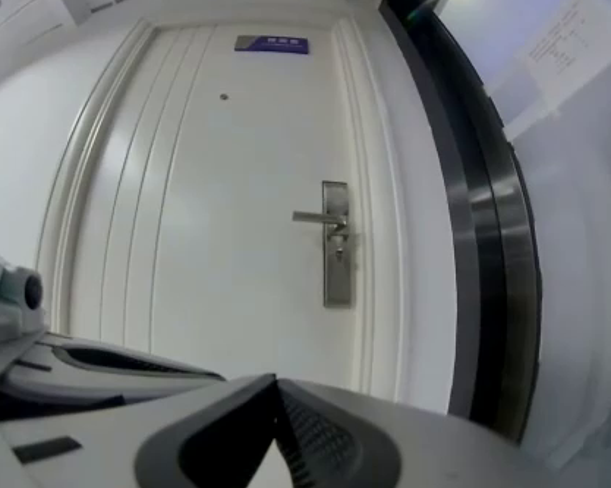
The image puts the spot at [460, 402] at a depth of 18 in.
In camera coordinates, the spot at [453, 389] has a depth of 19 in.
Between the spot at [481, 308] and the spot at [454, 235], the one lying at greater depth is the spot at [454, 235].
From the viewpoint of this photo, the spot at [249, 229] is 21 in away.
